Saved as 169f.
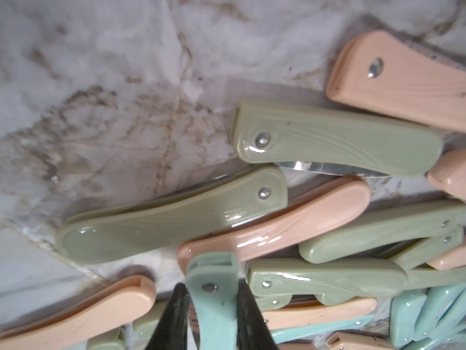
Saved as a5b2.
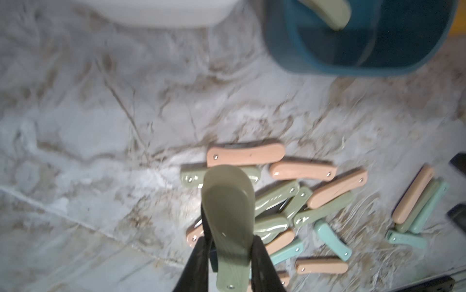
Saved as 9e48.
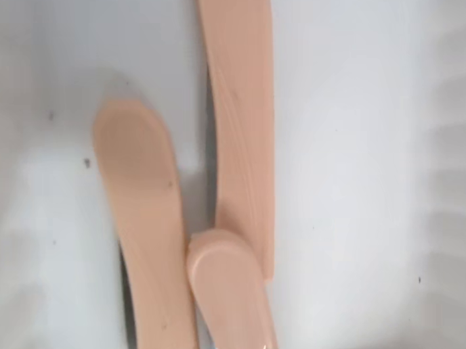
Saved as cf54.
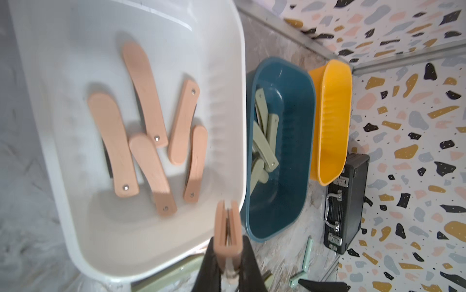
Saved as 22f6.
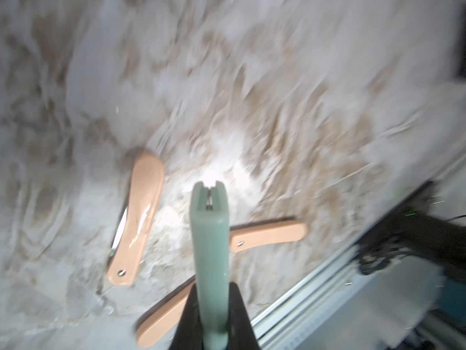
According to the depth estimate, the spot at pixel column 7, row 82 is 10 cm from the camera.
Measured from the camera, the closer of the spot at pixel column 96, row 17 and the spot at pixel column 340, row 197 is the spot at pixel column 96, row 17.
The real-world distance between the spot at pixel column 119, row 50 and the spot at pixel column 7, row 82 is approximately 6 cm.
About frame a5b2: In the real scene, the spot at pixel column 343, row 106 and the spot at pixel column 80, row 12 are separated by 30 cm, point to point.
